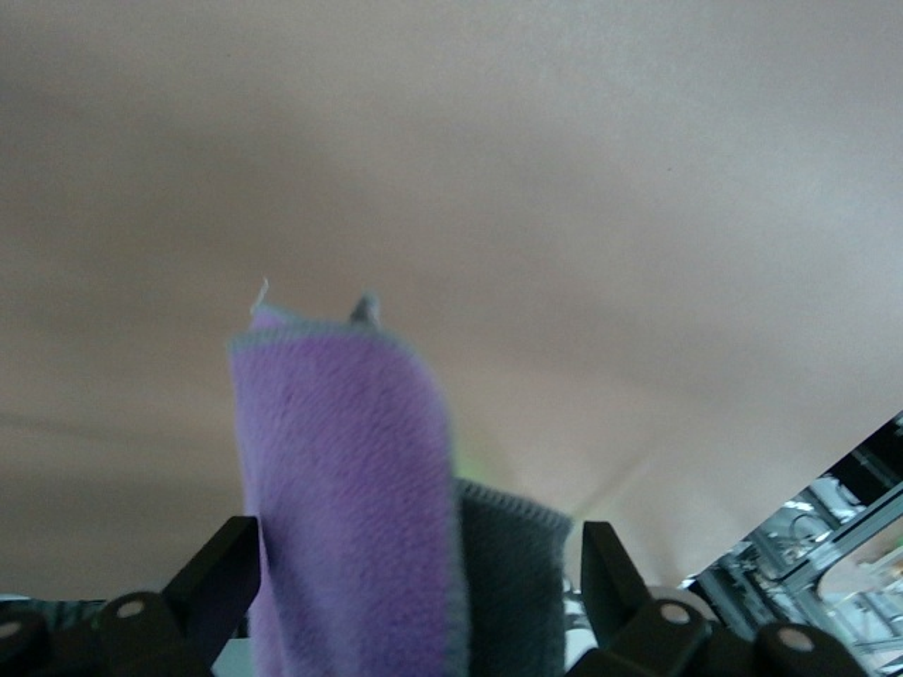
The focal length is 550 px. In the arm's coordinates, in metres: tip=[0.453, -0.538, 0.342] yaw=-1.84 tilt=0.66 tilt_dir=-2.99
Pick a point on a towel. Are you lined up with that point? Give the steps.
Towel: at (340, 409)
Going straight down, the gripper lands at: (305, 158)
Error right in the image ≈ -0.014 m, ignoring height (the point only appears right of the landing spot because of the viewpoint)
Error up in the image ≈ 0.055 m, ignoring height (the point only appears below the landing spot because of the viewpoint)
Image right, in the arm's axes = (cos(yaw), sin(yaw)) = (cos(-1.84), sin(-1.84)) = (-0.266, -0.964)
Image up, in the arm's axes = (-sin(yaw), cos(yaw)) = (0.964, -0.266)
Move = error right × image right + error up × image up = -0.014 × (-0.266, -0.964) + 0.055 × (0.964, -0.266) = (0.057, -0.001) m
Goal = tip + move = (0.453, -0.538) + (0.057, -0.001) = (0.510, -0.539) m
Distance to move = √(0.057² + (-0.001)²) = 0.057 m
Lined up (within 0.02 m)? 0.057 ≥ 0.02, so no
